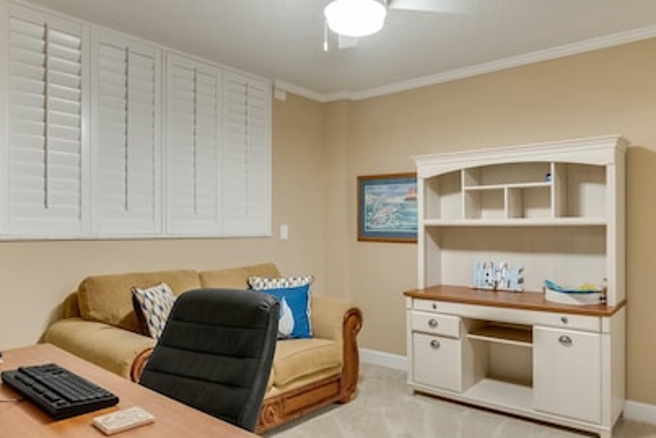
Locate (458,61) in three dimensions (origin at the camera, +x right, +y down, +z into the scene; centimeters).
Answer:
(99, -118, 362)

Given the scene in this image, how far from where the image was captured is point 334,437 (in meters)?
2.84

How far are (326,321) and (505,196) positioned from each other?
1.50 m

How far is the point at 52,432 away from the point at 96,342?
1.56 meters

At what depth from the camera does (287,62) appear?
378cm

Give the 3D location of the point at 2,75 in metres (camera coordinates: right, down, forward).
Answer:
(-1.75, -0.78, 2.90)

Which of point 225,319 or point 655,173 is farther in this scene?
point 655,173

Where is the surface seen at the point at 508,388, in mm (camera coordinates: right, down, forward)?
(1268, 1183, 3309)

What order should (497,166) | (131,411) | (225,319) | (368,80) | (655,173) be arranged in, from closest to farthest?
1. (131,411)
2. (225,319)
3. (655,173)
4. (497,166)
5. (368,80)

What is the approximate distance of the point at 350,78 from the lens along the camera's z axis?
4.16m

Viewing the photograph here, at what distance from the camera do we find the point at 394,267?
422 centimetres

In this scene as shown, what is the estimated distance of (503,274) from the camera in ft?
11.3

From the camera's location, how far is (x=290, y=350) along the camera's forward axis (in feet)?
9.98

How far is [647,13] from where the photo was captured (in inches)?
106

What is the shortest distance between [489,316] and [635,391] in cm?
105

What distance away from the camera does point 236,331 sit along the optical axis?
159 cm

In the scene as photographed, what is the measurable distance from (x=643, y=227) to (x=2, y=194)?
148 inches

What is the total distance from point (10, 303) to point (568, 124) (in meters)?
3.61

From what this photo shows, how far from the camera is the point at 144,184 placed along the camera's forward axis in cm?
349

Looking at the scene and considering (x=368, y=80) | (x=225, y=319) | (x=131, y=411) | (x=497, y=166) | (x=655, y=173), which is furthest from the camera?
(x=368, y=80)

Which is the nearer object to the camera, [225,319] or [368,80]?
[225,319]

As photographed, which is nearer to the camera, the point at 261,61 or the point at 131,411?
the point at 131,411

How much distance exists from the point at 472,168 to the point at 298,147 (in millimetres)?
1654
